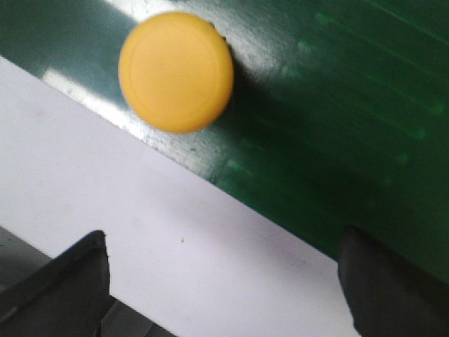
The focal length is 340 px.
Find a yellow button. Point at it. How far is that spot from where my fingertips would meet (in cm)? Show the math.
Where the fingertips would meet: pixel (231, 255), depth ≈ 11.7 cm
Yellow button: pixel (177, 69), depth ≈ 11.8 cm
Forward = object depth - fingertip depth = 11.8 - 11.7 = 0.1 cm
Right of the fingertips ≈ -1.8 cm
Down from the fingertips ≈ -6.3 cm
Straight-line distance = √(forward² + right² + down²) = √(0.1² + (-1.8)² + (-6.3)²) = 6.6 cm
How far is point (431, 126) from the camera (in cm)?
18.2
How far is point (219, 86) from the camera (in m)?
0.118
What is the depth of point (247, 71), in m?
0.185
